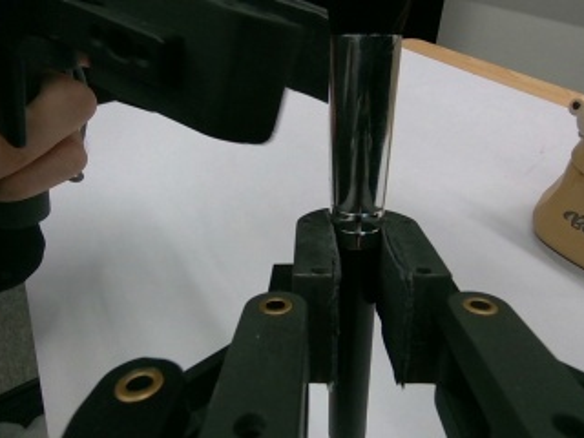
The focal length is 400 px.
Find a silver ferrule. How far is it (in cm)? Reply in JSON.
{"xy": [364, 53], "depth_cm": 7.8}
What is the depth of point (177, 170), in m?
0.348
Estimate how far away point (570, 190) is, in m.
0.235
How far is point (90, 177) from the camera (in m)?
0.343
